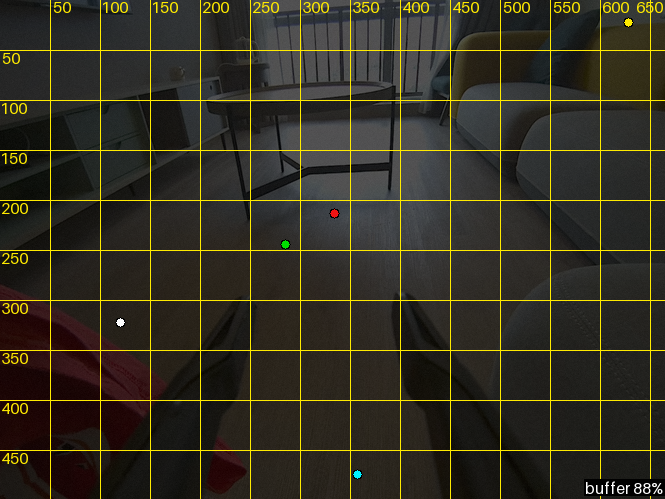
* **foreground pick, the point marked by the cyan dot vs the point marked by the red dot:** the point marked by the cyan dot
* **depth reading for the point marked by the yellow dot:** 1.99 metres
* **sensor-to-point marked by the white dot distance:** 0.92 metres
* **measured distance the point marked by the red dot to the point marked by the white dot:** 0.86 metres
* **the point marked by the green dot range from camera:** 1.24 metres
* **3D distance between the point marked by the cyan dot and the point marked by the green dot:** 0.81 metres
